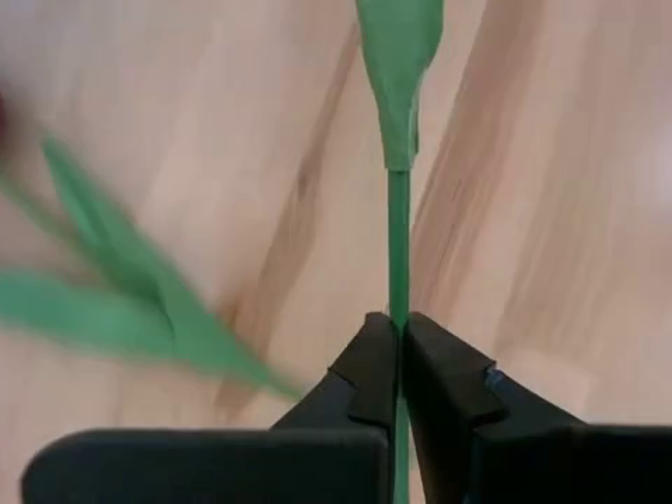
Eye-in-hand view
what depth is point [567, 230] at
18.2 centimetres
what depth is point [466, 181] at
17.5 centimetres
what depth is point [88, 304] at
14.2 centimetres
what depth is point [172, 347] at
14.9 centimetres
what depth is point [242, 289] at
16.0 centimetres
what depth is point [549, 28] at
18.4 centimetres
